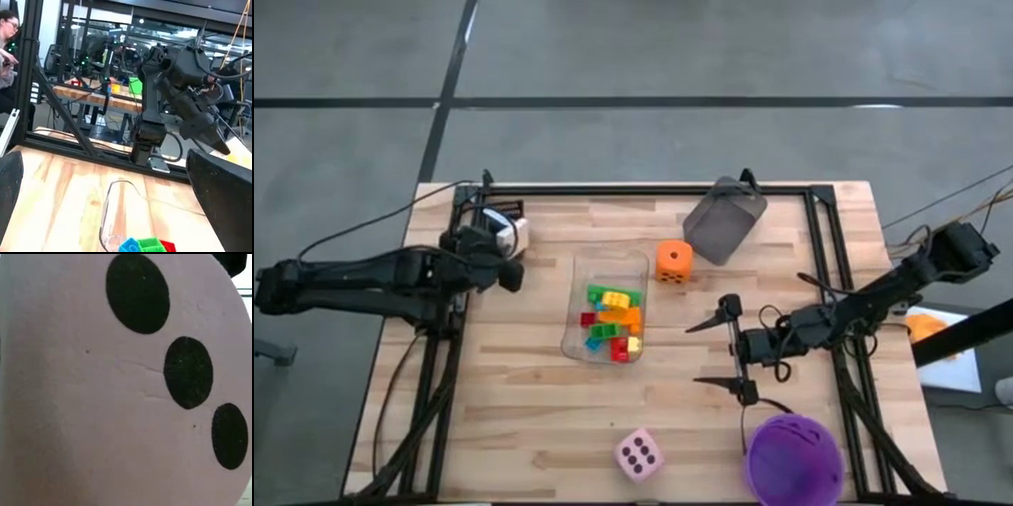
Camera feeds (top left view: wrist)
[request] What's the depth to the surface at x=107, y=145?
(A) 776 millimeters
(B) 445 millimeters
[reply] A
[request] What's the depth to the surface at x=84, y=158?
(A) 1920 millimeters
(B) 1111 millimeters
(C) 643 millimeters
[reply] C
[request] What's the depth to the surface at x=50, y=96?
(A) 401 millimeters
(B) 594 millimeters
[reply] B
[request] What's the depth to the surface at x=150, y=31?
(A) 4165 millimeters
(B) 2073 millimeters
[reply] A
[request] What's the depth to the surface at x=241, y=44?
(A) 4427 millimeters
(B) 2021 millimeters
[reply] A
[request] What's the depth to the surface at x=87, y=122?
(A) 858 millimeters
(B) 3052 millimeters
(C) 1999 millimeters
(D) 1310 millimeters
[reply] B
